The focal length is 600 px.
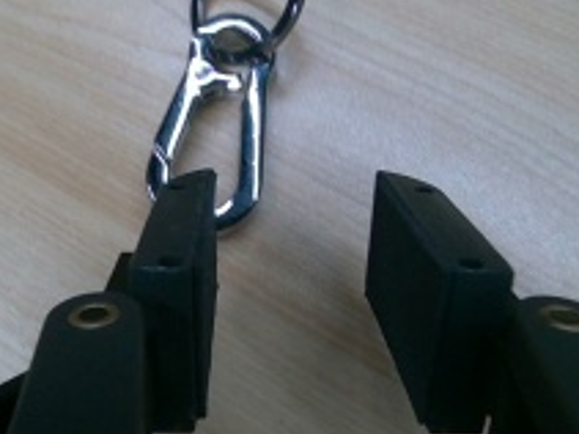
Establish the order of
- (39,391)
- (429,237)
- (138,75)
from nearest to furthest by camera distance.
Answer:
(39,391) → (429,237) → (138,75)

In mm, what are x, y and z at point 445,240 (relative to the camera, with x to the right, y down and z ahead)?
(20, 3, 78)

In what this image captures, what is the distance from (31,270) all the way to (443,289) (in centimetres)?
8.3

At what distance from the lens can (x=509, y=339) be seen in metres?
0.072

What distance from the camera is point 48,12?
0.135m

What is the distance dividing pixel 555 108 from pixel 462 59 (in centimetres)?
2.2

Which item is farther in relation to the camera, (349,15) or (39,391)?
(349,15)

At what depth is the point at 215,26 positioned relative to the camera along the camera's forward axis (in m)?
0.129

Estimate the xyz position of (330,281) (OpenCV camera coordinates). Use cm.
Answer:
(0.8, 1.2, 11.7)

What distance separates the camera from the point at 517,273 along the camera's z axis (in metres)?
0.118

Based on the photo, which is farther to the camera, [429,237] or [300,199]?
[300,199]

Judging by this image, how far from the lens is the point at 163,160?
0.123 meters

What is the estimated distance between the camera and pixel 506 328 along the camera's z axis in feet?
0.238

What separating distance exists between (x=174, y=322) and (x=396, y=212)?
3.5cm

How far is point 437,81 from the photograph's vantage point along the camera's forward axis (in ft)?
0.426

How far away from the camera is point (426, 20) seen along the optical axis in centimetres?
13.4

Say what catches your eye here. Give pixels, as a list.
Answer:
- dark key ring (215, 133)
